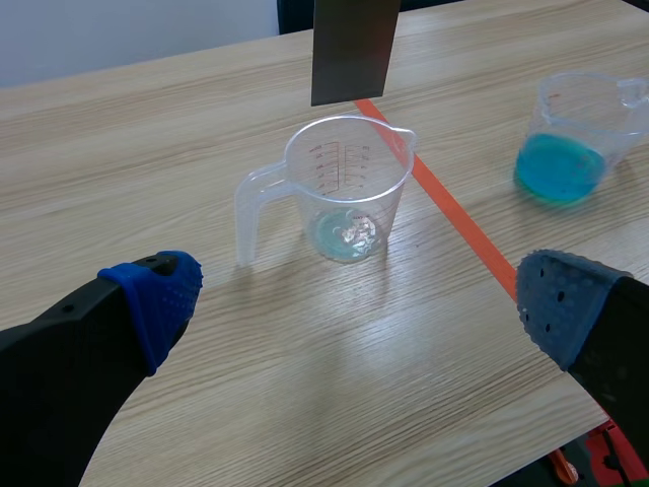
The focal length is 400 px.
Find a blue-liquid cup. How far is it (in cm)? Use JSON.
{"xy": [574, 137], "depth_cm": 33.6}
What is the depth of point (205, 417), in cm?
27.3
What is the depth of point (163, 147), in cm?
44.2
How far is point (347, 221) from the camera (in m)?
0.293
